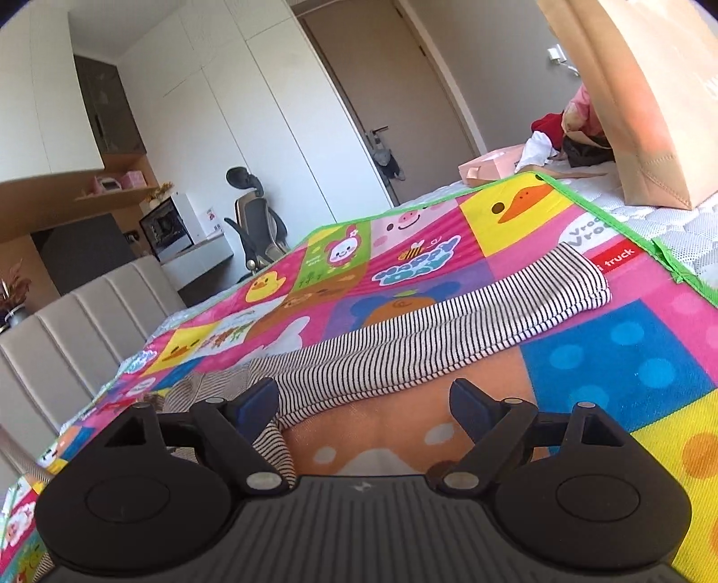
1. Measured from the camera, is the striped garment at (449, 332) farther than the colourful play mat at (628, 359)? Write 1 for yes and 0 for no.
1
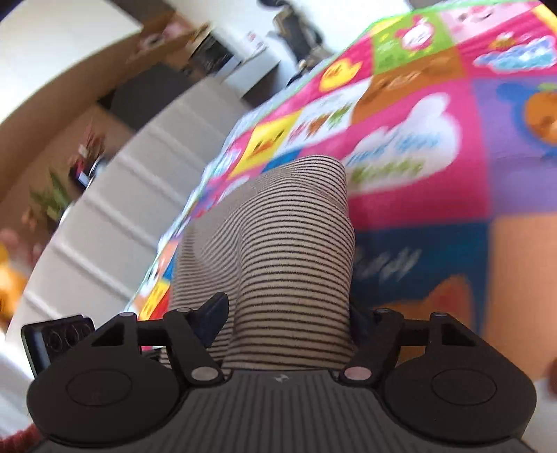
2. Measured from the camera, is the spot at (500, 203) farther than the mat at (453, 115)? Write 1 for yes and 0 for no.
0
